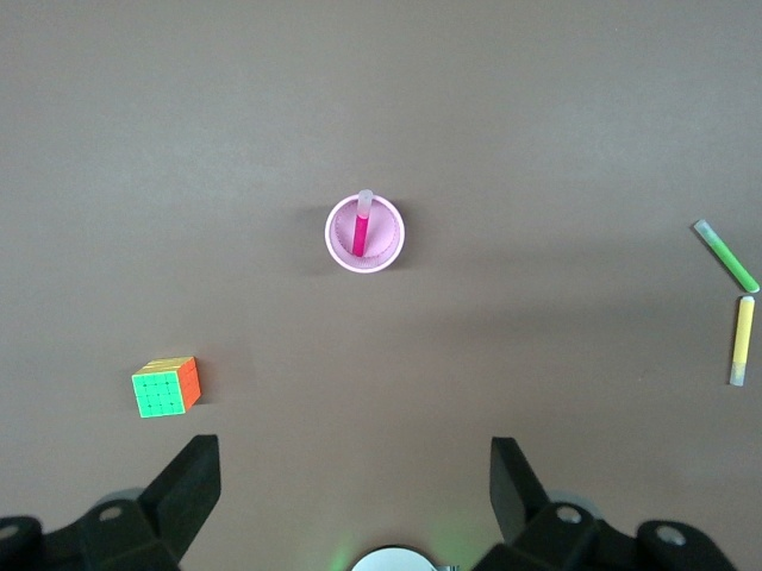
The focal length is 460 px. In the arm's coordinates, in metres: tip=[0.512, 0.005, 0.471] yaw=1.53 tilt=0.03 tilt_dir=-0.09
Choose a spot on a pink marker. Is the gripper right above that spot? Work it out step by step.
Pink marker: at (366, 195)
Going straight down, the gripper lands at: (378, 294)
Offset right in the image: about -0.009 m
Offset up in the image: about 0.125 m
Image right, in the arm's axes = (cos(yaw), sin(yaw)) = (cos(1.53), sin(1.53)) = (0.041, 0.999)
Image up, in the arm's axes = (-sin(yaw), cos(yaw)) = (-0.999, 0.041)
Move = offset right * image right + offset up * image up = -0.009 * (0.041, 0.999) + 0.125 * (-0.999, 0.041) = (-0.125, -0.004) m
Goal = tip + move = (0.512, 0.005) + (-0.125, -0.004) = (0.387, 0.001) m
Distance to move = sqrt((-0.125)^2 + (-0.004)^2) = 0.125 m
Lined up (within 0.02 m)? 0.125 >= 0.02, so no
